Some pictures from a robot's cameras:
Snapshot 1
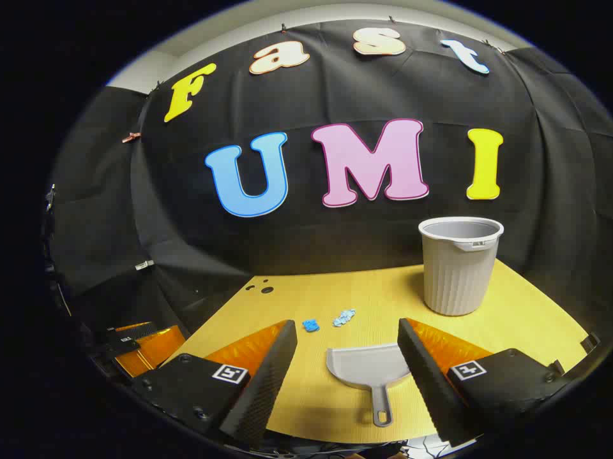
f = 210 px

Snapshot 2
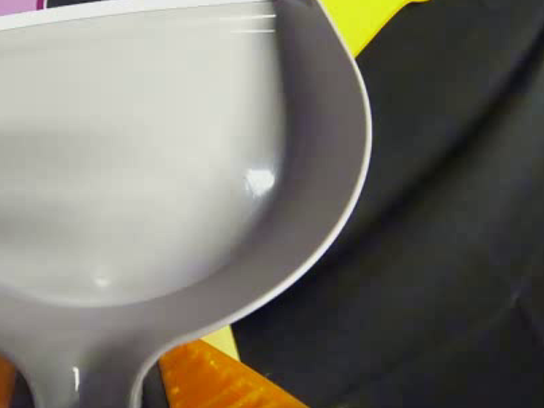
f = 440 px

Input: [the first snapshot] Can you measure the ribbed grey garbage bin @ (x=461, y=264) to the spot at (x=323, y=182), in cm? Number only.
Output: 54.3
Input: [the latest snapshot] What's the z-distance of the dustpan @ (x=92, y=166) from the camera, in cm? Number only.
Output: 14.4
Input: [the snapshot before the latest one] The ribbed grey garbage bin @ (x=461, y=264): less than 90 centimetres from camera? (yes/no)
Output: yes
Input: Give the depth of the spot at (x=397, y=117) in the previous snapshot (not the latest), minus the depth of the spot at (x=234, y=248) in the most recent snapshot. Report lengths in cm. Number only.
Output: 43.4
